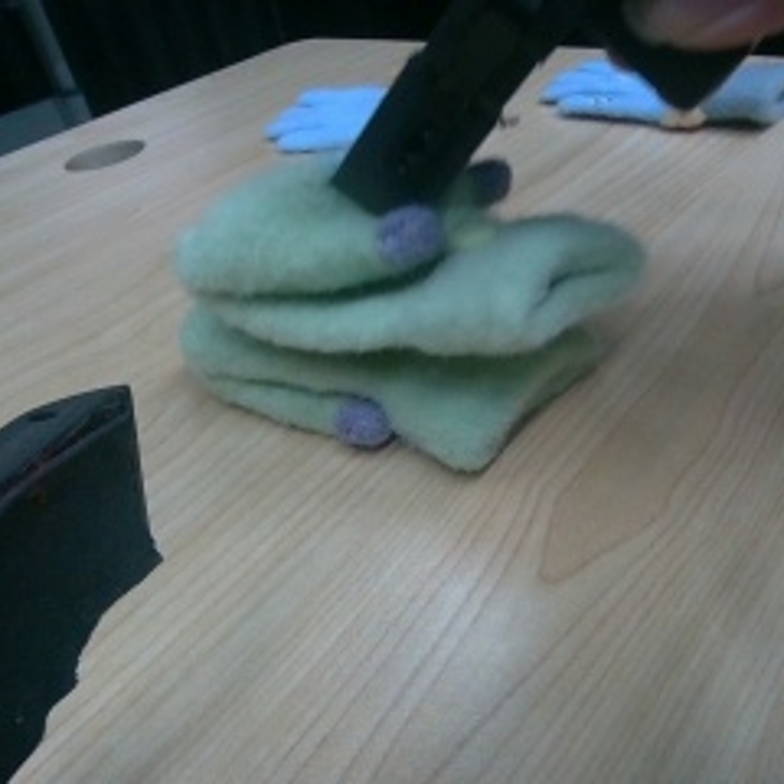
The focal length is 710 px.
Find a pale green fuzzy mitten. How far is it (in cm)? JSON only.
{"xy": [445, 400], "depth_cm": 18.0}
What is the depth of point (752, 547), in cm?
15.3
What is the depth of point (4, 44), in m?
1.511
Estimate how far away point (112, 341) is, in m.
0.257
